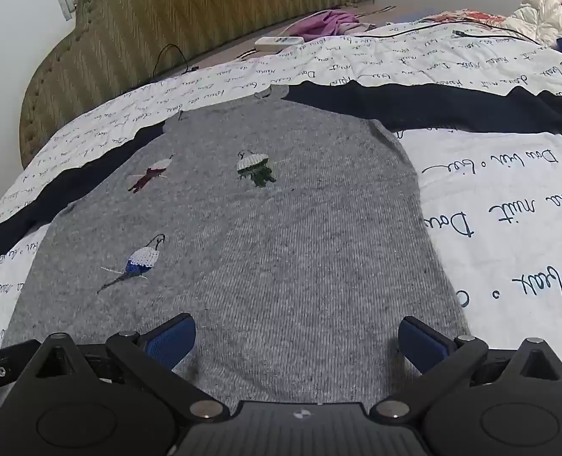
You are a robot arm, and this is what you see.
Depth difference? point <277, 56> vs. point <287, 268>.
[A] 42.3 centimeters [B] 21.7 centimeters
Answer: [A] 42.3 centimeters
Tell me how far into the scene point <264, 287> sits, measured from the camera.
[A] 11.1 centimeters [B] 64.9 centimeters [C] 20.0 centimeters [D] 36.1 centimeters
Answer: [C] 20.0 centimeters
What's the z-distance of point <237, 164> from the camera?
[A] 32.8 centimeters [B] 15.2 centimeters [C] 7.0 centimeters
Answer: [A] 32.8 centimeters
